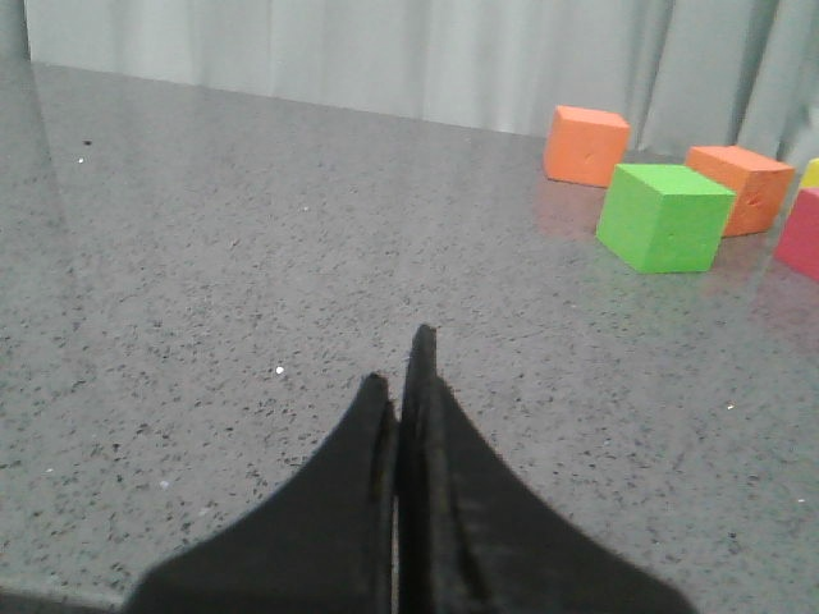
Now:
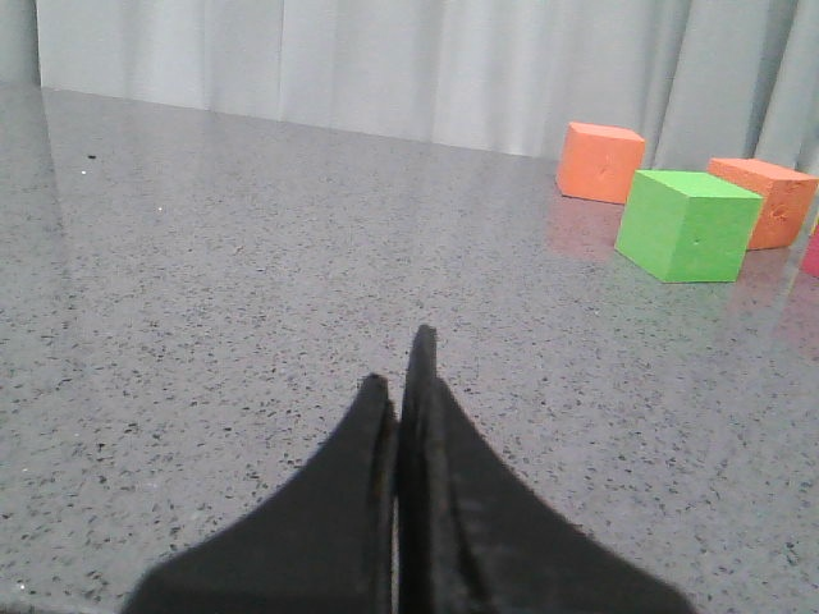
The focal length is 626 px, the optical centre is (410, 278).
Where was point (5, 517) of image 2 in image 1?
[36, 515]
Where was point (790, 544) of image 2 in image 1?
[733, 534]
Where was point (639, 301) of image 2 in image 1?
[614, 293]
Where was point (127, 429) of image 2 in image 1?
[139, 429]
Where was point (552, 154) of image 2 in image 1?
[540, 131]
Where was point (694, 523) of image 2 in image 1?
[647, 515]
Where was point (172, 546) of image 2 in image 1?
[184, 541]
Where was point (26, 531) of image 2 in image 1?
[55, 528]
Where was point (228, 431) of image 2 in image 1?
[230, 431]
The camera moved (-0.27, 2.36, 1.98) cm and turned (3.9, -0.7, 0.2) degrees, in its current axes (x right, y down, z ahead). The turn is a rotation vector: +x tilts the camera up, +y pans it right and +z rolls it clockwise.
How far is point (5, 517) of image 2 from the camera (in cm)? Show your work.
Match in image 1: (36, 515)
Lens distortion: small
Without the rotation = (36, 515) rotated by (-3.9, 0.7, -0.2) degrees = (37, 564)
Parallax in y = 564 - 517 = 47 px
Pixels from centre = 564 - 278 = 286 px
Depth = (focal length · move down - pixels from centre · move ahead) / parallax = (626 · 2.36 - 286 · 1.98) / 47 = (1477.36 - 566.28) / 47 = 911.08 / 47 = 19.4 cm
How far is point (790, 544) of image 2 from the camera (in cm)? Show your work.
Match in image 1: (733, 534)
Lens distortion: small
Without the rotation = (733, 534) rotated by (-3.9, 0.7, -0.2) degrees = (754, 586)
Parallax in y = 586 - 544 = 42 px
Pixels from centre = 586 - 278 = 308 px
Depth = (focal length · move down - pixels from centre · move ahead) / parallax = (626 · 2.36 - 308 · 1.98) / 42 = (1477.36 - 609.84) / 42 = 867.52 / 42 = 20.7 cm
